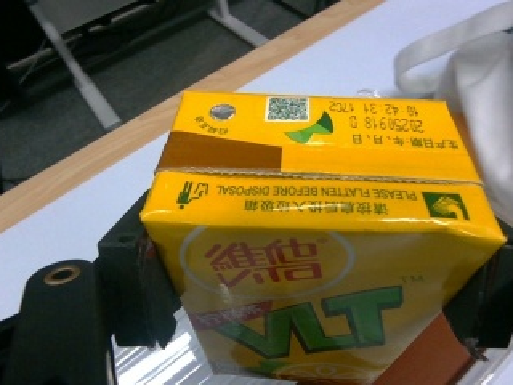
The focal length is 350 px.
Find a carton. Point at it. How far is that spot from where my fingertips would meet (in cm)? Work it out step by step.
Where the fingertips would meet: at (298, 199), depth ~ 11.2 cm
Carton: at (311, 199), depth ~ 7.1 cm
Ahead = object depth - fingertip depth = 7.1 - 11.2 = -4.1 cm
Right of the fingertips ~ -0.1 cm
Down from the fingertips ~ -0.1 cm
Straight-line distance = sqrt(ahead**2 + right**2 + down**2) = sqrt((-4.1)**2 + (-0.1)**2 + (-0.1)**2) = 4.1 cm
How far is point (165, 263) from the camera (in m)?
0.08
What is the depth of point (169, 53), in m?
1.65
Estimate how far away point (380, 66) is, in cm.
40.7
